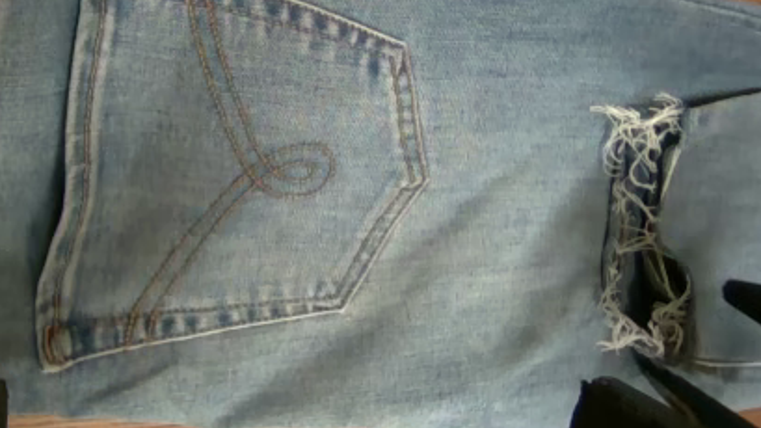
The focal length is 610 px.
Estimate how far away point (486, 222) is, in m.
0.278
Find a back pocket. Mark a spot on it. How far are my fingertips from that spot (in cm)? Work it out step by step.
Where the fingertips would meet: at (287, 399), depth ~ 9.5 cm
Back pocket: at (227, 166), depth ~ 22.8 cm
Ahead = object depth - fingertip depth = 22.8 - 9.5 = 13.3 cm
Right of the fingertips ~ -2.4 cm
Down from the fingertips ~ -4.1 cm
Straight-line distance = sqrt(ahead**2 + right**2 + down**2) = sqrt(13.3**2 + (-2.4)**2 + (-4.1)**2) = 14.1 cm
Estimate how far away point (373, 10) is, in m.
0.239
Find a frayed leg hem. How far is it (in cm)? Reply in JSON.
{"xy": [637, 229], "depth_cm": 29.3}
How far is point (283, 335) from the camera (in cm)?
24.0
